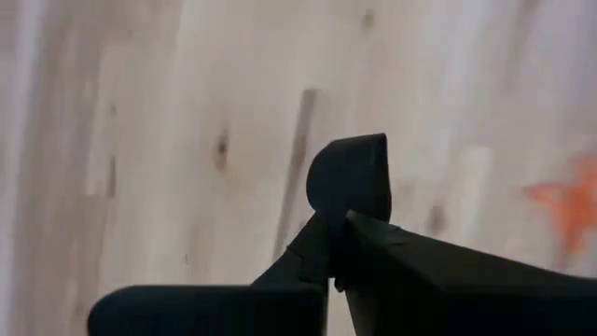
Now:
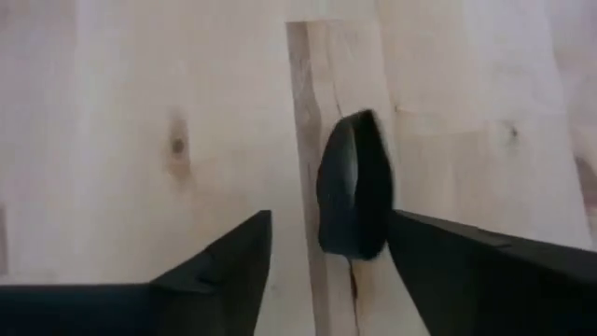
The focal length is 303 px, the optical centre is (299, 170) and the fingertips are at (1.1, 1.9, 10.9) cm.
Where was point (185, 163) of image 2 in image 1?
[224, 160]
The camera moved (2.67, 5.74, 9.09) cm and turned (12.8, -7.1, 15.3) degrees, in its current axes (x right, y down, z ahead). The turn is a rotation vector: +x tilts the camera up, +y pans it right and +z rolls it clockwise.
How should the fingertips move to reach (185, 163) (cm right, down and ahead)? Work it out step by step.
Match in image 1: (224, 160)
Lens distortion: small
Without the rotation = (224, 160) rotated by (-12.8, 7.1, -15.3) degrees = (270, 243)
Shift in x = 270 - 185 = 85 px
Pixels from centre = 270 - 299 = -29 px
Depth = (focal length × move right - pixels from centre × move ahead) / shift = (303 × 2.67 - (-29) × 9.09) / 85 = (809.01 - (-263.61)) / 85 = 1072.62 / 85 = 12.6 cm
Right of the camera = (x - centre x) × depth / focal length = (185 - 299) × 12.6 / 303 = -4.7 cm
Down from the camera = (y - centre y) × depth / focal length = (163 - 170) × 12.6 / 303 = -0.3 cm
Offset = (right, down, depth) - fingertips = (-4.7, -0.3, 12.6) - (1.1, 1.9, 10.9) = (-5.8, -2.2, 1.7) cm
Between the fingers? no
